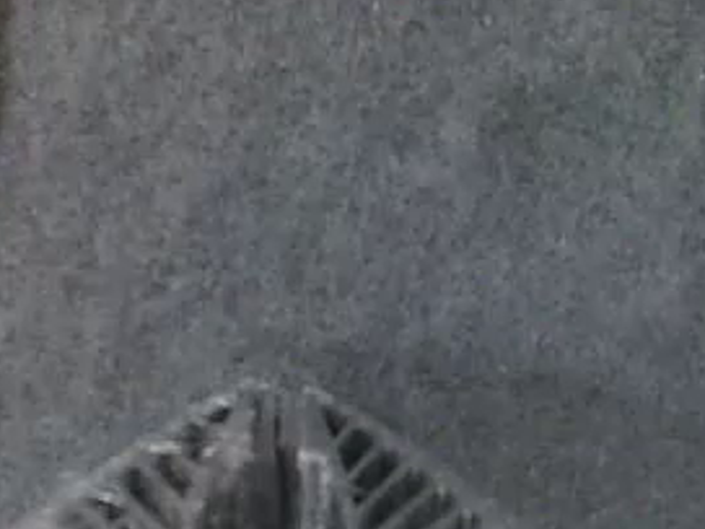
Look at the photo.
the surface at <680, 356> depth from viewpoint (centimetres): 13.8
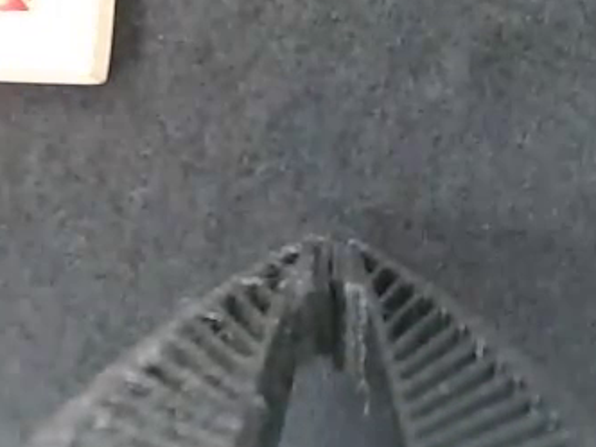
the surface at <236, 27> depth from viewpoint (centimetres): 13.8
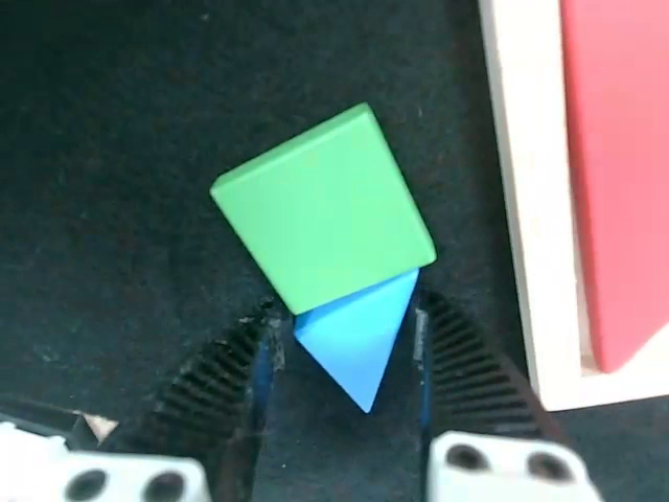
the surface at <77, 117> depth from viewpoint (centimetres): 9.6
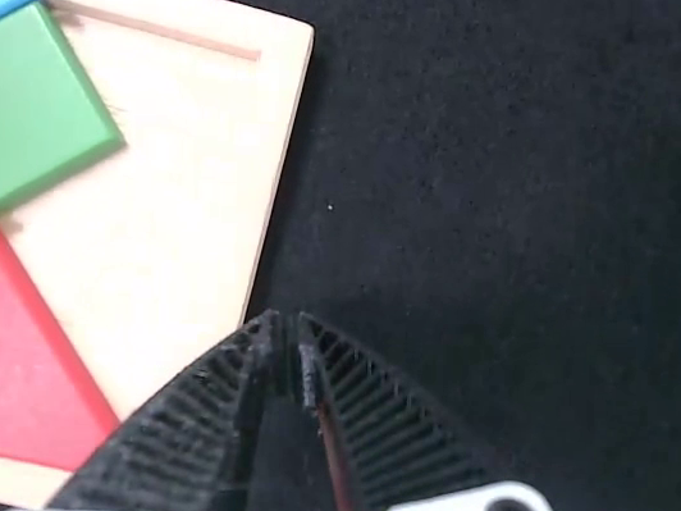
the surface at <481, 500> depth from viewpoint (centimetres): 8.0
